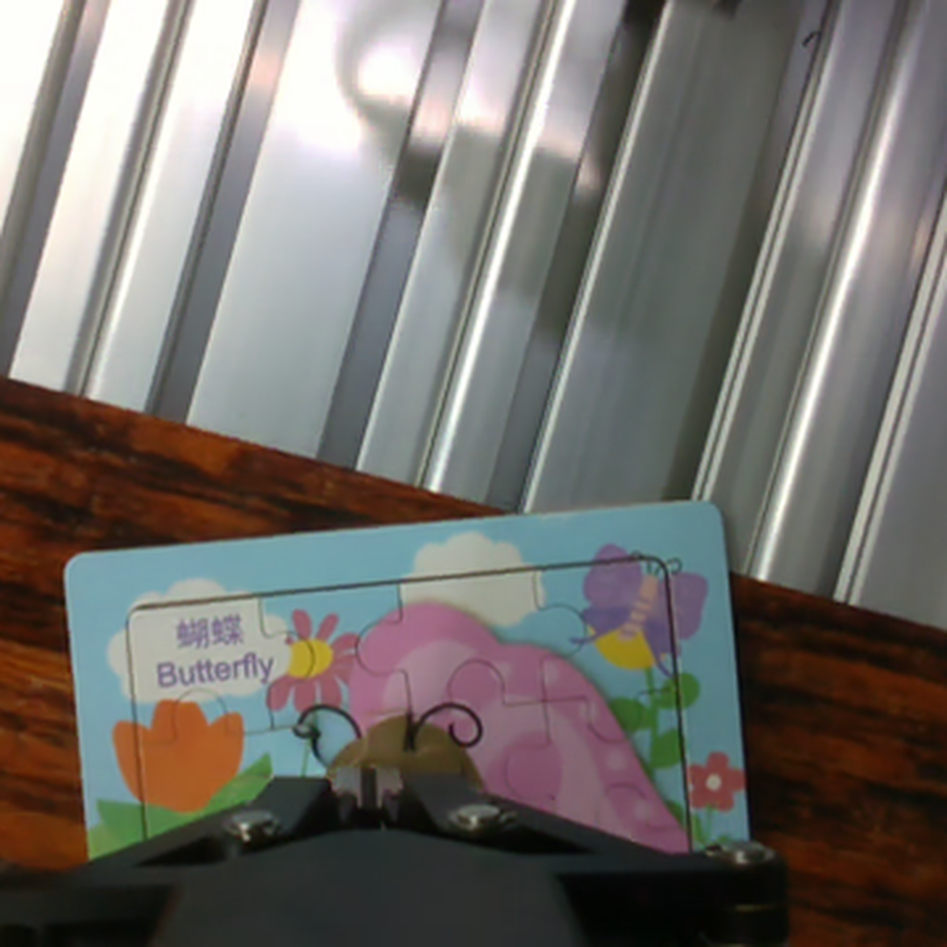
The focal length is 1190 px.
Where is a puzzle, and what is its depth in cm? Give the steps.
Location: (503, 645)
Endpoints: (80, 724), (733, 673)
Span in the image = √((733 − 80)² + (724 − 673)²) = 655 px
Actual span ≈ 14.7 cm
Depth = focal length × actual span ÷ span in the image = 1190 × 14.7 ÷ 655 = 26.7 cm
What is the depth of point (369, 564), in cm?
26.5
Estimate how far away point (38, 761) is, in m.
0.265
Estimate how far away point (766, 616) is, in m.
0.277
